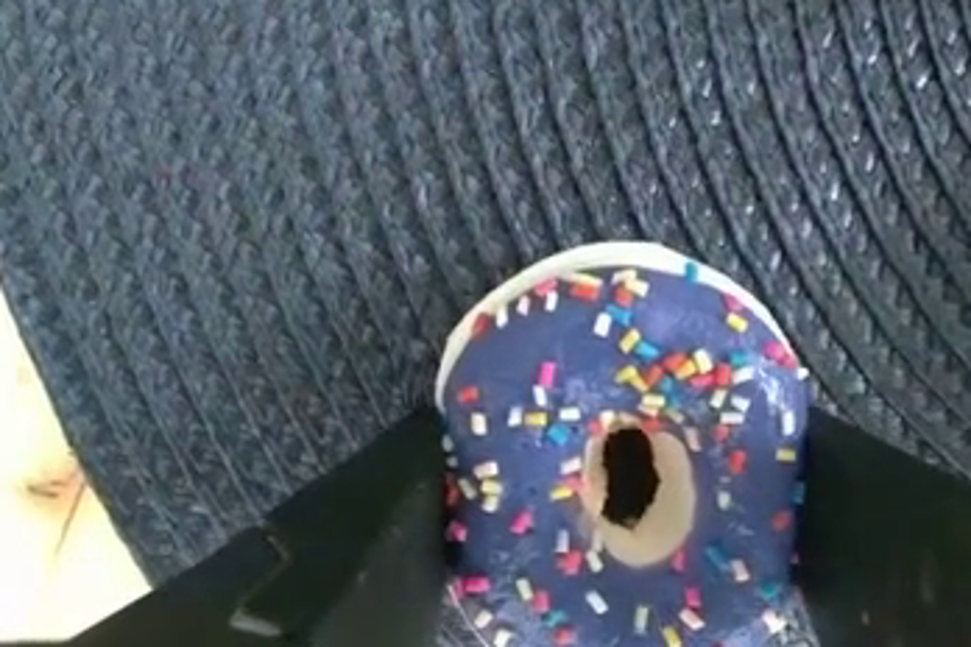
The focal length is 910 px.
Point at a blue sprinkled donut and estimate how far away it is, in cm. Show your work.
Pixel: (623, 377)
Edges: (451, 466), (799, 487)
Span in the image = √((799 − 451)² + (487 − 466)²) = 349 px
Physical span ≈ 3.7 cm
Depth = focal length × physical span / span in the image = 910 × 3.7 / 349 = 9.6 cm
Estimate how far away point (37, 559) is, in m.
0.12
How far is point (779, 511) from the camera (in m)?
0.10
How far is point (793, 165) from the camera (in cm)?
11.2
